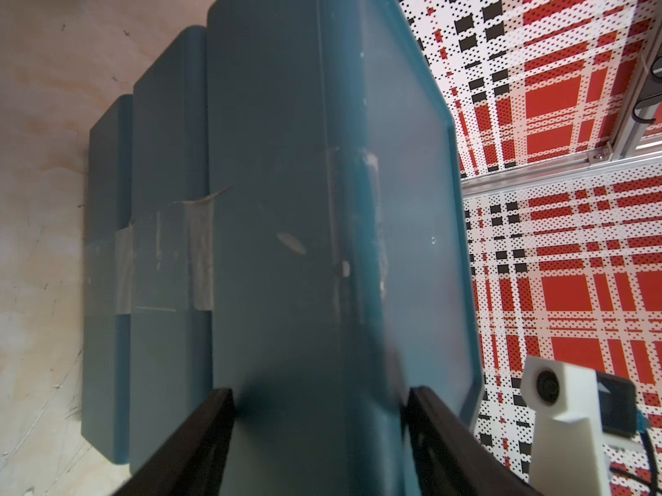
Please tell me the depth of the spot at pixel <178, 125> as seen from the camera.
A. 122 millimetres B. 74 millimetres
A
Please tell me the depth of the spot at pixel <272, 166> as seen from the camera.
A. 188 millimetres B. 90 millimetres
B
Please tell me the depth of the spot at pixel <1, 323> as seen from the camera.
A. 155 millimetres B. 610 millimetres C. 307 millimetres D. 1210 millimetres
A
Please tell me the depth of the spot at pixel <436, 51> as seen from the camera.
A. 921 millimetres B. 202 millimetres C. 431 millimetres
C
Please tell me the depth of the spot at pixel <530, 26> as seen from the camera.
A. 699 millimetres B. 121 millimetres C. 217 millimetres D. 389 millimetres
D
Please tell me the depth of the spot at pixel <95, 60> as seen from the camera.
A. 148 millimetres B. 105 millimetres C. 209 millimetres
C
